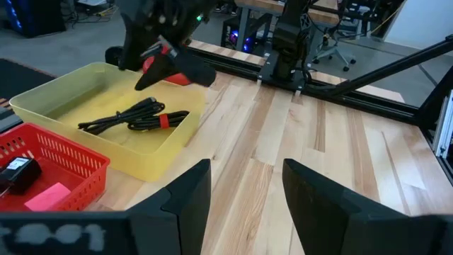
In the image, the sideways direction toward the small black charger block near (21,172) for the gripper is left.
In the image, the sideways direction away from the red basket near (73,166) for the gripper is right.
